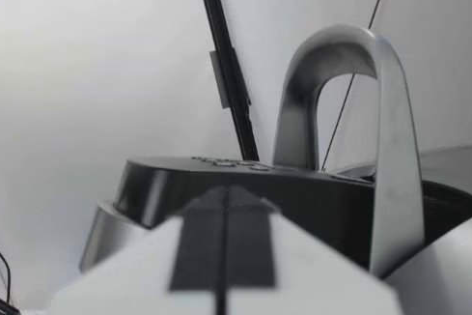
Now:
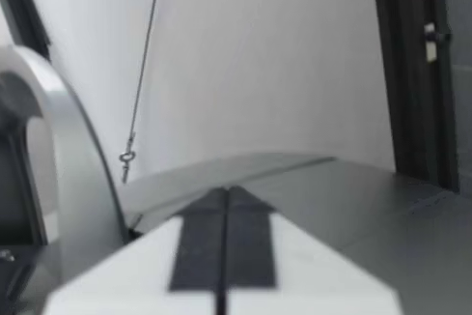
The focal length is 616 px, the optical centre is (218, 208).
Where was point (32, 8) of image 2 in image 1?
[239, 76]
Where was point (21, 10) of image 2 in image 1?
[230, 77]
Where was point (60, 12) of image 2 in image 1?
[265, 76]
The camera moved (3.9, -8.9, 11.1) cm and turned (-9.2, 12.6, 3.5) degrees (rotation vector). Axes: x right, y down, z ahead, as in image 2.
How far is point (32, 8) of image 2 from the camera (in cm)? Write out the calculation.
Match in image 1: (239, 76)
Lens distortion: small
Corrected for the turn = (239, 76) rotated by (9.2, -12.6, -3.5) degrees = (88, -33)
Shift in x = 88 - 32 = 56 px
Pixels from centre = 88 - 218 = -130 px
Depth = (focal length · move right - pixels from centre · move ahead) / shift = (616 · 3.9 - (-130) · 11.1) / 56 = (2402.4 - (-1443)) / 56 = 3845.4 / 56 = 68.7 cm
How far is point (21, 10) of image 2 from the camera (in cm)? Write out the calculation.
Match in image 1: (230, 77)
Lens distortion: small
Corrected for the turn = (230, 77) rotated by (9.2, -12.6, -3.5) degrees = (78, -32)
Shift in x = 78 - 21 = 57 px
Pixels from centre = 78 - 218 = -140 px
Depth = (focal length · move right - pixels from centre · move ahead) / shift = (616 · 3.9 - (-140) · 11.1) / 57 = (2402.4 - (-1554)) / 57 = 3956.4 / 57 = 69.4 cm
